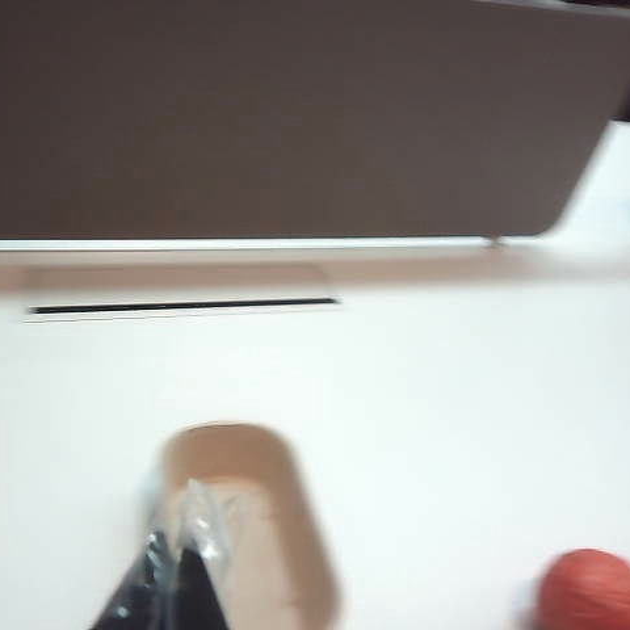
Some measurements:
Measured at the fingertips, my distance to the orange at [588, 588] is 43.1 cm.
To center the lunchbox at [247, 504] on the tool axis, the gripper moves 2.2 cm right and 30.3 cm down.
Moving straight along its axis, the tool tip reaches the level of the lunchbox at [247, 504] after 29.9 cm.
